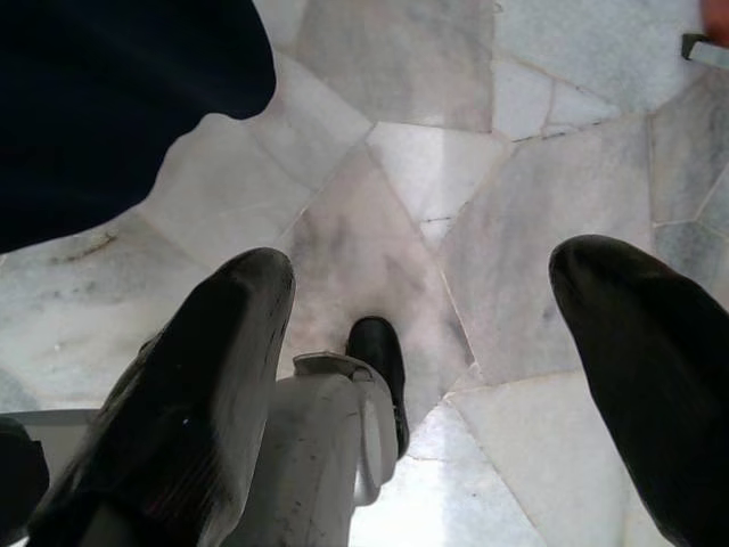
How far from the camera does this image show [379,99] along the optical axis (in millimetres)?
629

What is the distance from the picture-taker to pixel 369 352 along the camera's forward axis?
579 millimetres

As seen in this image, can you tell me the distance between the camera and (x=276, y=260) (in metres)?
0.09

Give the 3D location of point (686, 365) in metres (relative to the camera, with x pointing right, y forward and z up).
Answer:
(0.043, 0.061, -0.013)

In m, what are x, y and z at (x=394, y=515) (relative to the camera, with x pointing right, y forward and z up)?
(0.040, 0.635, -0.343)

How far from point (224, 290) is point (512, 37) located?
66.3 centimetres

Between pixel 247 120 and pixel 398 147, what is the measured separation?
213 mm

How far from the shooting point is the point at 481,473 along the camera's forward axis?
62.2cm

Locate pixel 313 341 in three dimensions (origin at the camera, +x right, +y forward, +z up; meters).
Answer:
(-0.072, 0.640, -0.102)

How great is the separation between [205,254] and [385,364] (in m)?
0.30

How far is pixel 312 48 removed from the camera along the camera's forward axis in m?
0.63

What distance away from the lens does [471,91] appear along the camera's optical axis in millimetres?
620

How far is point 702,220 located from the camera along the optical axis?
0.60 m

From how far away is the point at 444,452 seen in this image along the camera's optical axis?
626 mm

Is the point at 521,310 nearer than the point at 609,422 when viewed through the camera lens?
No

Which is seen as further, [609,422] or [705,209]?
[705,209]

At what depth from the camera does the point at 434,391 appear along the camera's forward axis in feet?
2.05

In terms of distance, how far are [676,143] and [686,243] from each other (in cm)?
13.3

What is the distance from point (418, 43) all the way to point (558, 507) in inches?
25.72

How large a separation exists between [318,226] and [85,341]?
14.99 inches

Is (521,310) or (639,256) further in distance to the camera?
(521,310)
